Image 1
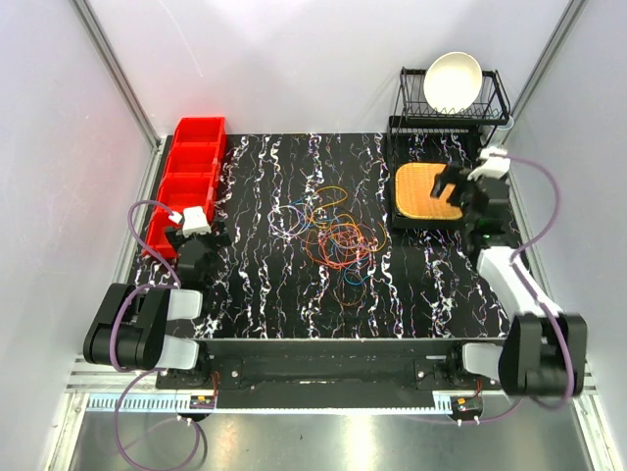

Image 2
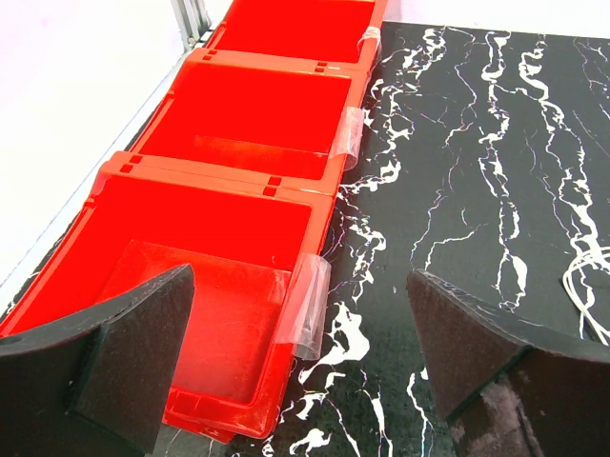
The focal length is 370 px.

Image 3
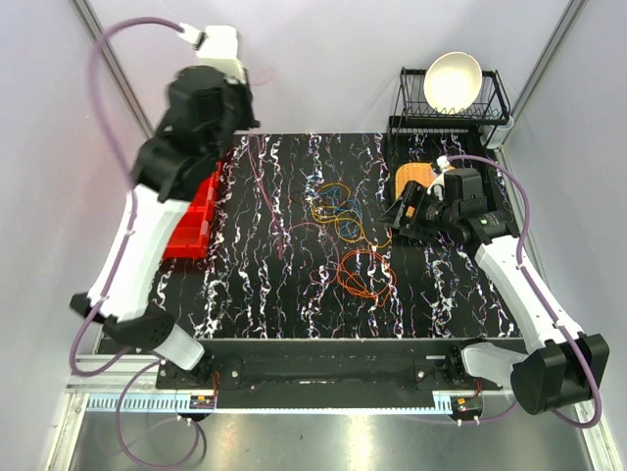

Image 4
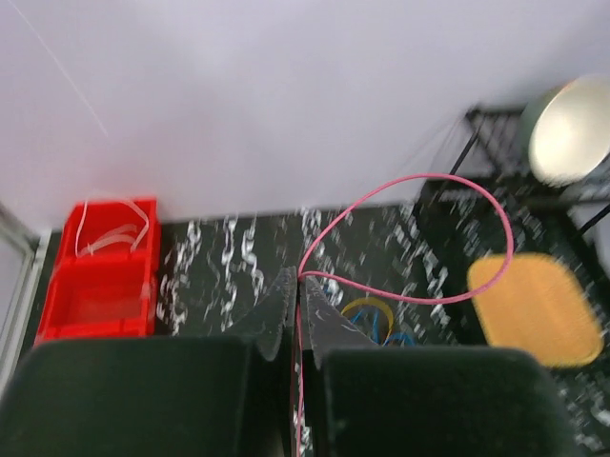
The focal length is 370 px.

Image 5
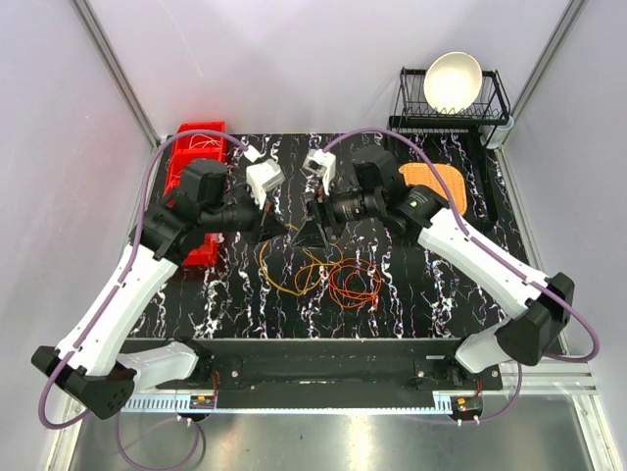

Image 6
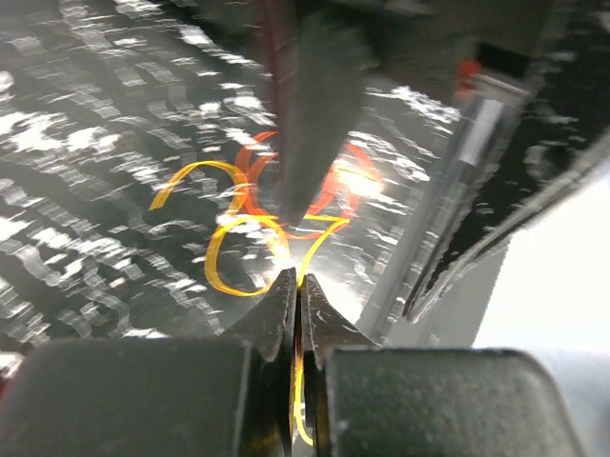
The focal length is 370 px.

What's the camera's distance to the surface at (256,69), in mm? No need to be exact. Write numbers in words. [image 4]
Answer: Five hundred one millimetres
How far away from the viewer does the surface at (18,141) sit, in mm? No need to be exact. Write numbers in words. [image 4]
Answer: Five hundred thirty-three millimetres
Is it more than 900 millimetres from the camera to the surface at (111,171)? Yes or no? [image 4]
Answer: No
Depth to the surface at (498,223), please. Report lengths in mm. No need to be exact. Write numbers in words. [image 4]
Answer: Eight hundred seven millimetres
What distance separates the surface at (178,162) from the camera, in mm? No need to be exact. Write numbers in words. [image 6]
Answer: Four hundred forty-three millimetres
